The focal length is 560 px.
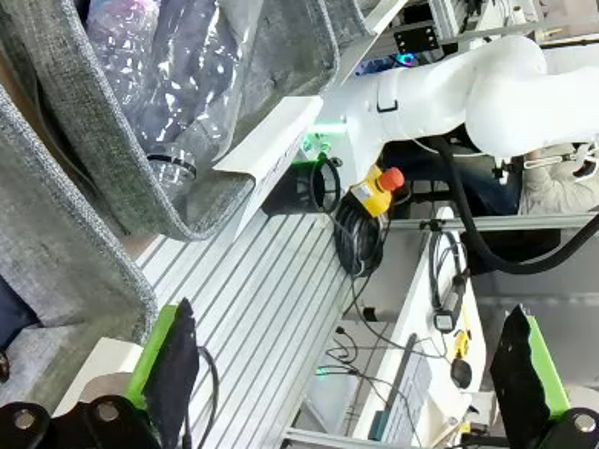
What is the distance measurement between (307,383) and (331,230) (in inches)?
10.20

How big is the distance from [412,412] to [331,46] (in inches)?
27.86

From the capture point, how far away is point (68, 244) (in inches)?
11.69

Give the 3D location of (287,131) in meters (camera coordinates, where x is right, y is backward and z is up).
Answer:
(-0.010, -0.452, 0.077)

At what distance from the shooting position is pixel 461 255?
3.854 ft

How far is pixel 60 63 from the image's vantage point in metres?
0.286

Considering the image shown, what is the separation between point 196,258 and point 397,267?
1.727 feet

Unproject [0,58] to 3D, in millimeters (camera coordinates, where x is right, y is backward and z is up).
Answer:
(-194, -314, 105)

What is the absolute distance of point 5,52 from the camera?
0.311 metres

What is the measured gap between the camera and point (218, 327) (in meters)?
0.666

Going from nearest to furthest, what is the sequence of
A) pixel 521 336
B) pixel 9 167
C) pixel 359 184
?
pixel 521 336 → pixel 9 167 → pixel 359 184

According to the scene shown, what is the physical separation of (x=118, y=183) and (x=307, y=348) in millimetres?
555

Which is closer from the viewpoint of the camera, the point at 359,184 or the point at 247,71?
the point at 247,71

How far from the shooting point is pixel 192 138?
40.6 centimetres

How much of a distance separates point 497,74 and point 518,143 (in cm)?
9.9

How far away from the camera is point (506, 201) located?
1787mm

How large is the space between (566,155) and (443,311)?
3.436 ft

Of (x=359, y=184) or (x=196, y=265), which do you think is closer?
(x=196, y=265)

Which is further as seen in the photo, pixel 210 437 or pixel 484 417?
pixel 484 417

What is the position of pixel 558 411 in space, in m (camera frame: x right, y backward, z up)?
(0.052, -0.100, -0.038)

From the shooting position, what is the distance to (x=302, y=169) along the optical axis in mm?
743

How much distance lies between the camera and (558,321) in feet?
7.936

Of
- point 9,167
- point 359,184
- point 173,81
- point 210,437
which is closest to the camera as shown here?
point 9,167
